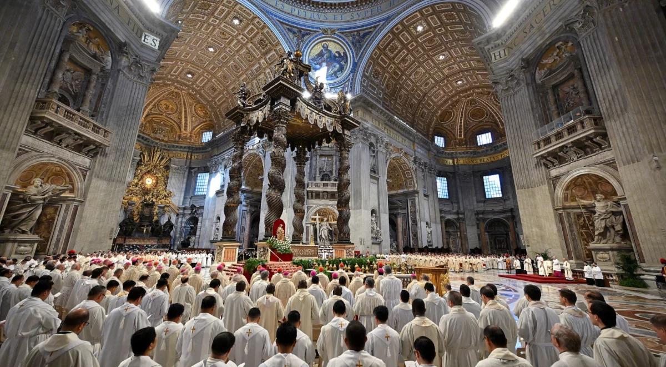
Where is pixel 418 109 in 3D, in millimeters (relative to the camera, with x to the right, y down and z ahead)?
(8044, -6944, 23938)

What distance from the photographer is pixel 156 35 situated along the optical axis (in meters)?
12.1

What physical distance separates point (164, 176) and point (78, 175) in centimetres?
1579

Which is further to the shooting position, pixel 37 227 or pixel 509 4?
pixel 509 4

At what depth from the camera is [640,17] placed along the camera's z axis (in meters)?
7.68

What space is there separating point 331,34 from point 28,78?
55.1 feet

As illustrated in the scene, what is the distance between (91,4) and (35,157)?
5.91 metres

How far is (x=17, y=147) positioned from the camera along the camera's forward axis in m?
7.14

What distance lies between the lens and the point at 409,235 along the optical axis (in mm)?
20984

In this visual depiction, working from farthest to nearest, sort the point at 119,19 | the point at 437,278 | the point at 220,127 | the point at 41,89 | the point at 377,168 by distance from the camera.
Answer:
the point at 220,127
the point at 377,168
the point at 119,19
the point at 41,89
the point at 437,278

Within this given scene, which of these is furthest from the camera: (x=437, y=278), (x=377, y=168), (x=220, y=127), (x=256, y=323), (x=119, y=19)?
(x=220, y=127)

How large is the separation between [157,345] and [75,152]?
10252mm

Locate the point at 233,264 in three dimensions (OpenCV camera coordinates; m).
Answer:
(-2.84, 2.30, 7.22)

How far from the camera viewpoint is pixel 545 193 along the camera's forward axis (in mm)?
10156

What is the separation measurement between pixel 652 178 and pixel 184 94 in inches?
1137

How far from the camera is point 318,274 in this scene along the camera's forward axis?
5.73 meters

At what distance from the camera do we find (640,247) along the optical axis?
7.47 meters

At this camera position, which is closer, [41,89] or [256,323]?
[256,323]

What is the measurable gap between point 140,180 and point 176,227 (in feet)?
16.3

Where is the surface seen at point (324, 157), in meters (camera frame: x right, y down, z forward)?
(-0.61, -1.94, 19.06)

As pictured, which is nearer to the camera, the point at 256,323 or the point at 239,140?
the point at 256,323

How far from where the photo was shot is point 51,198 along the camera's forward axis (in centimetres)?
848

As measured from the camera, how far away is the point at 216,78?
21.3 m
